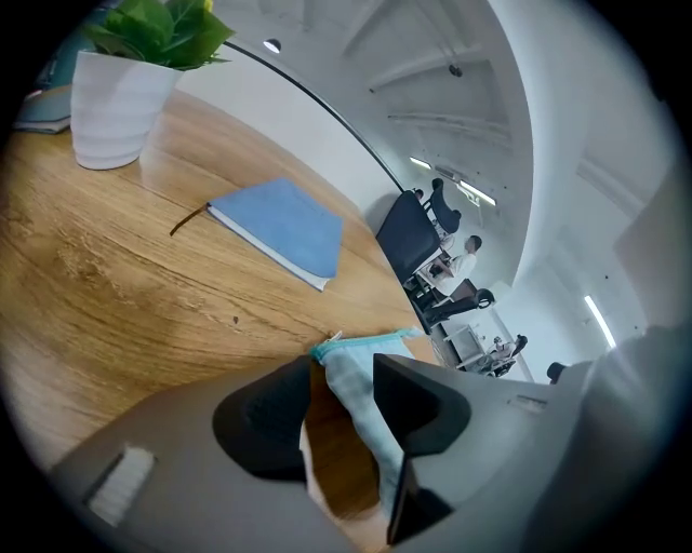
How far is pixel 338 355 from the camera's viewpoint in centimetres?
11.8

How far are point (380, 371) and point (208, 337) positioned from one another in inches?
4.15

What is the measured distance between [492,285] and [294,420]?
483.5cm

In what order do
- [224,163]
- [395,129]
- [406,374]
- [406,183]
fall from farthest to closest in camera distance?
1. [406,183]
2. [395,129]
3. [224,163]
4. [406,374]

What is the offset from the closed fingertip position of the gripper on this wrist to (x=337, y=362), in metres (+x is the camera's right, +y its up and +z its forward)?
(-0.014, -0.012, 0.003)

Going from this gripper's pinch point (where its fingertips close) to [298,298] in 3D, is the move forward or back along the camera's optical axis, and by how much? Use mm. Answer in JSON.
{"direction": "forward", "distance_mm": 39}

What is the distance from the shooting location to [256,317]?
10.8 centimetres

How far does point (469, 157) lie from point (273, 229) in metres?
4.790

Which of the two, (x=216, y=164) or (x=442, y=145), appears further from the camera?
(x=442, y=145)

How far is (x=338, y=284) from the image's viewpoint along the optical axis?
0.700 feet

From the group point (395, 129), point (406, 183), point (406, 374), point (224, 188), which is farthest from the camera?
point (406, 183)

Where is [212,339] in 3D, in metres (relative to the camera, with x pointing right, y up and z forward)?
(-0.079, -0.038, 0.077)

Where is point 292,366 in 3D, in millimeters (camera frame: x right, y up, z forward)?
(-29, -50, 80)

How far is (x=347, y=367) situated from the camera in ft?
0.377

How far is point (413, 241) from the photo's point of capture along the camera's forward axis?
85.9 centimetres

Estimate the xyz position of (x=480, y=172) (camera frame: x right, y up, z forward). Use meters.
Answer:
(3.162, 2.435, 2.787)

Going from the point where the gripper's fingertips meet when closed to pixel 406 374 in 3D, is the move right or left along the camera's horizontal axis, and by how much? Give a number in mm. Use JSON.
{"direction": "right", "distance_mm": 21}

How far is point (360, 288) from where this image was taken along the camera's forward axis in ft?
0.825

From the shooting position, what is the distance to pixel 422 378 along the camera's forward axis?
0.205 ft

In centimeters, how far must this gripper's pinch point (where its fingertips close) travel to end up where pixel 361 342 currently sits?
3.7

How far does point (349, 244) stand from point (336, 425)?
299mm

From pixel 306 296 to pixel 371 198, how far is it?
2.281 feet

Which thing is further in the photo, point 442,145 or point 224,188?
point 442,145

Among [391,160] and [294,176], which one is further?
[391,160]

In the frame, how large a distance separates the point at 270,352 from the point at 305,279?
85 millimetres

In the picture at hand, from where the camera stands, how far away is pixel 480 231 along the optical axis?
12.039 ft

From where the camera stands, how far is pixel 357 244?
373mm
